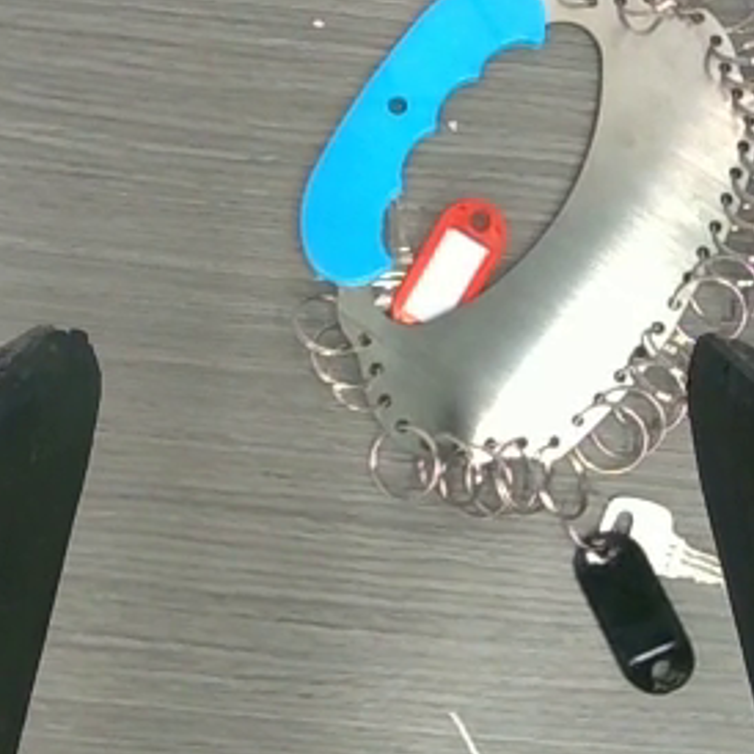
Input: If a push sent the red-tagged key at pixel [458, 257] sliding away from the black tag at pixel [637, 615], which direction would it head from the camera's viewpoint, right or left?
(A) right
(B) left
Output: B
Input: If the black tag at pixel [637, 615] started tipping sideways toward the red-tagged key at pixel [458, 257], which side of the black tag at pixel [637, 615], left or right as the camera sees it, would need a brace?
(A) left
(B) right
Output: A
